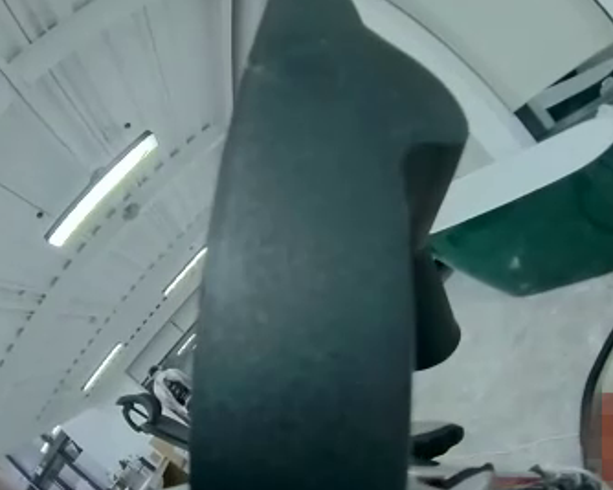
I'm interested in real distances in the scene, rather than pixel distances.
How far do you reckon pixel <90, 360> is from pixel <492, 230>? 5.82 m
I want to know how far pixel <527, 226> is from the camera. 1.01 m
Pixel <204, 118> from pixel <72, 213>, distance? 1.73 m
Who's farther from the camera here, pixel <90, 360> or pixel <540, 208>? pixel <90, 360>
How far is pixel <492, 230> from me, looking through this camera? 1.12 m
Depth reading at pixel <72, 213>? 1.75 m
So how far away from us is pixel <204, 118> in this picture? 2.96 m
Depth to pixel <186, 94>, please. 2.48 m
